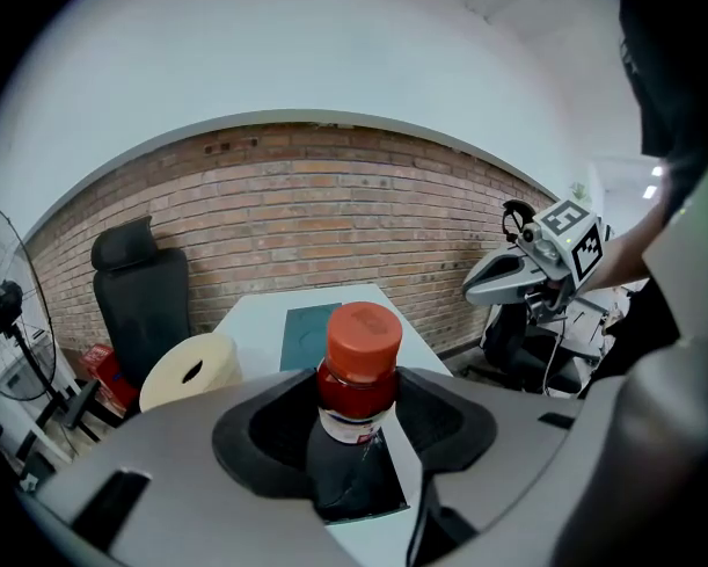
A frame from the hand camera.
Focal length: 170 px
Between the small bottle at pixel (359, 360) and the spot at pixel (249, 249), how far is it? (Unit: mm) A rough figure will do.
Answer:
approx. 770 millimetres
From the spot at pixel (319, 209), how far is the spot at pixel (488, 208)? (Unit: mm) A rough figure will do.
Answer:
approx. 1068 millimetres
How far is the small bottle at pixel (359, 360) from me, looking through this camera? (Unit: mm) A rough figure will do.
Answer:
approx. 61 millimetres
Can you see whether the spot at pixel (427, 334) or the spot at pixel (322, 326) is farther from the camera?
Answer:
the spot at pixel (427, 334)
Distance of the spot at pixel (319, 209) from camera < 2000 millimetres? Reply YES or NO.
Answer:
YES
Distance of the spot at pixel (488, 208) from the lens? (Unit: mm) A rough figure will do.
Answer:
approx. 929 millimetres
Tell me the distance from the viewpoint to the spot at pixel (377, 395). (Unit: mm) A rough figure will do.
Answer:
approx. 74 millimetres
